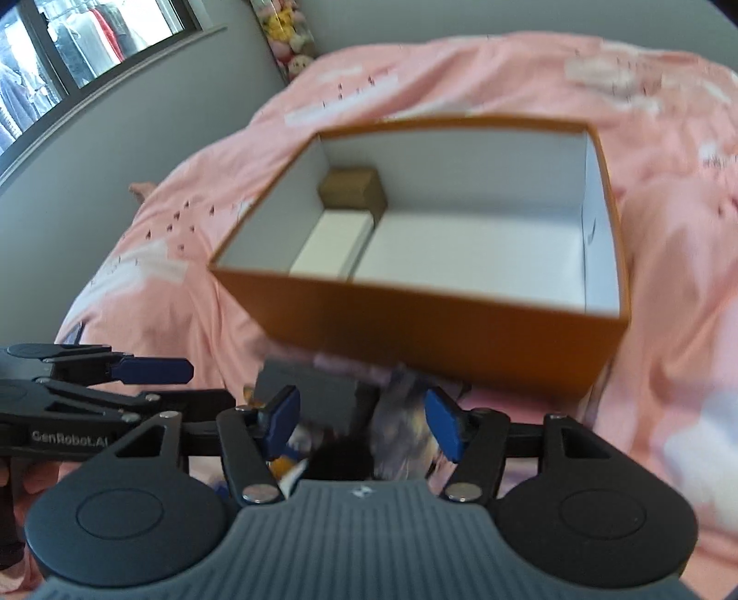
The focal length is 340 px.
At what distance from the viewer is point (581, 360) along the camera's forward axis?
164mm

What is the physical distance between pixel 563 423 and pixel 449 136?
31.1 cm

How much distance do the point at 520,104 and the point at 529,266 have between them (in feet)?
0.996

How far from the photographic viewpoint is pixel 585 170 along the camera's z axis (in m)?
0.248

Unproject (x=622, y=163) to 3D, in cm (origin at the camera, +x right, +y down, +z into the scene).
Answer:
(31.7, -18.9, 28.5)

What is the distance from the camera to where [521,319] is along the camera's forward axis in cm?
16.2

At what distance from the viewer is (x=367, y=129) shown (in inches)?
12.87

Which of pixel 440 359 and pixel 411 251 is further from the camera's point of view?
pixel 411 251

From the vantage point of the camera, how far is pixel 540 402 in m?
0.218

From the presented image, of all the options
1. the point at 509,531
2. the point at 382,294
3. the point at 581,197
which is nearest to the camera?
the point at 509,531

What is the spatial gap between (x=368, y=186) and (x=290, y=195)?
84 millimetres

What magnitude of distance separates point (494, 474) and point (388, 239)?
1.041 ft

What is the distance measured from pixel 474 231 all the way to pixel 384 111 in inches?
11.65

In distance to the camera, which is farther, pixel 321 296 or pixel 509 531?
pixel 321 296

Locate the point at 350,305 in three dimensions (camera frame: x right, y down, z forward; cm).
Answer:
(-0.3, -1.1, 22.3)

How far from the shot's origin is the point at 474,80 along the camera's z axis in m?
0.425

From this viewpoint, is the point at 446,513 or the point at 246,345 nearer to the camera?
the point at 446,513

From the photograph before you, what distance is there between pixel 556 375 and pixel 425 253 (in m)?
0.185

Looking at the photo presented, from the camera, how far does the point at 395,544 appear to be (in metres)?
0.045

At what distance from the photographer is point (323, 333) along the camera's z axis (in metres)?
0.273

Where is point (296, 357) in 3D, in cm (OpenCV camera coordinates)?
(-5.3, 3.2, 30.9)

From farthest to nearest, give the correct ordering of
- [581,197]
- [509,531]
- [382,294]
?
[581,197], [382,294], [509,531]

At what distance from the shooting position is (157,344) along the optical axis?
1.025ft
